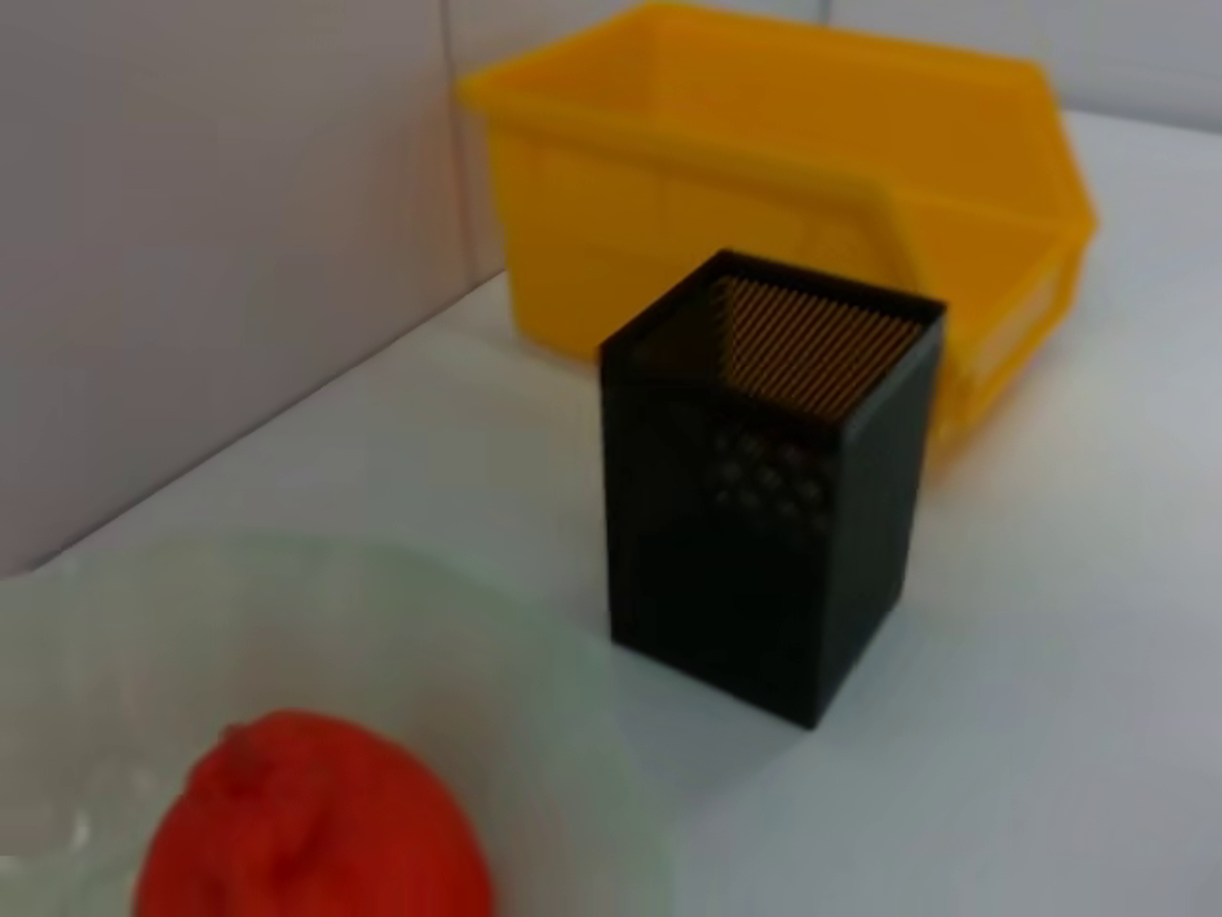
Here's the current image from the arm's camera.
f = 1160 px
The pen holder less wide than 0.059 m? no
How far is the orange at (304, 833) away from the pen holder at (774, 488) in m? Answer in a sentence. I get 0.139 m.
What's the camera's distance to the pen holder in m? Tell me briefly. Roughly 0.299 m.
